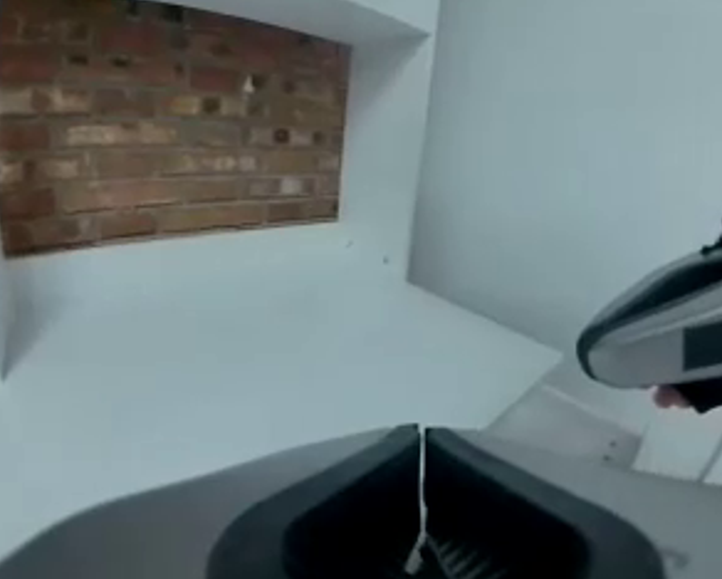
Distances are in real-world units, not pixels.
The distance of the point at 265,80 from the point at 545,102 is about 658 millimetres.
The distance of the point at 112,246 from the point at 265,352 is about 373 millimetres.
The distance of the point at 678,332 from the point at 676,397 is about 72 millimetres.
Measured from the camera, the point at 357,77 is 777 millimetres away.
Judging by eye, the point at 112,246 is 634 millimetres from the camera.
When the point at 265,80 and the point at 678,332 are compared by camera distance, the farther is the point at 265,80.
